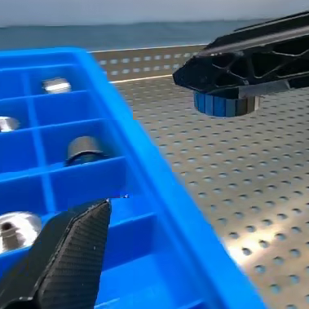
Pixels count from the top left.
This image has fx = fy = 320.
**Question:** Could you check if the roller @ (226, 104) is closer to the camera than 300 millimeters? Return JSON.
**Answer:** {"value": true}

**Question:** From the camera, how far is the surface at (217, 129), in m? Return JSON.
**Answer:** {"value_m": 0.421}

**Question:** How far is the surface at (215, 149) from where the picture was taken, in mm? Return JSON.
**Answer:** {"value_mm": 383}

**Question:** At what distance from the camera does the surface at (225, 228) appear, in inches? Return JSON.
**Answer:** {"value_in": 10.9}

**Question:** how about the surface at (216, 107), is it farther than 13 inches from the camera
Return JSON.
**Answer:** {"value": false}

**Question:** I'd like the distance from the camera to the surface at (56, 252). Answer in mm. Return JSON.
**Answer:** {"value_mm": 71}

